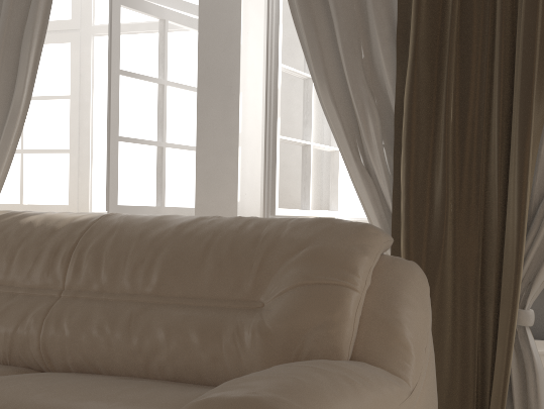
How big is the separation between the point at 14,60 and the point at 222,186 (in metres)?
0.98

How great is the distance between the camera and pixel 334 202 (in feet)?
13.0

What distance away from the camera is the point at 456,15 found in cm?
284

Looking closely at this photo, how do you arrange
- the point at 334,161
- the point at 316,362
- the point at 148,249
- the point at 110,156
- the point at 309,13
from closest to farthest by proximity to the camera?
the point at 316,362, the point at 148,249, the point at 309,13, the point at 110,156, the point at 334,161

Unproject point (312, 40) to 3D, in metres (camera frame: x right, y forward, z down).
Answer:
(0.14, 3.15, -0.57)

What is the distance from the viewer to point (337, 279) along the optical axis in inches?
89.8

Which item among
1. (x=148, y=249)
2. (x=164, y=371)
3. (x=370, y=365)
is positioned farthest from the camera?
(x=148, y=249)

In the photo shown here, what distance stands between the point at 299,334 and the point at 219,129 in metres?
1.65

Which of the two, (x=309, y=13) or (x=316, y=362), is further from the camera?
(x=309, y=13)

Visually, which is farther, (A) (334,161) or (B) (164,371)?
(A) (334,161)

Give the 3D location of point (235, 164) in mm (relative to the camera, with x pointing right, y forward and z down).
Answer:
(-145, 3697, -163)

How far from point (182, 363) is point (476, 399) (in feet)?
3.47

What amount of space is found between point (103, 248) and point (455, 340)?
1.14m

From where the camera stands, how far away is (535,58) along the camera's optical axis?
271 centimetres

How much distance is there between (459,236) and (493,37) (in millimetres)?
648

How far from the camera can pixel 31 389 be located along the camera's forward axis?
2.15 m

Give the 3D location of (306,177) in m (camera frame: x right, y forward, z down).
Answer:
(0.14, 3.69, -0.11)

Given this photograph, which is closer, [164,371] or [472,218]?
[164,371]

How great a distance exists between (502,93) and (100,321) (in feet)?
4.59

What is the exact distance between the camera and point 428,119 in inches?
113

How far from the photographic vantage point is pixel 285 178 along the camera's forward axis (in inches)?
158

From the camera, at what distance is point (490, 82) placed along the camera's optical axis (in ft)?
9.35

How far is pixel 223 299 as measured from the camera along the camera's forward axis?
95.4 inches
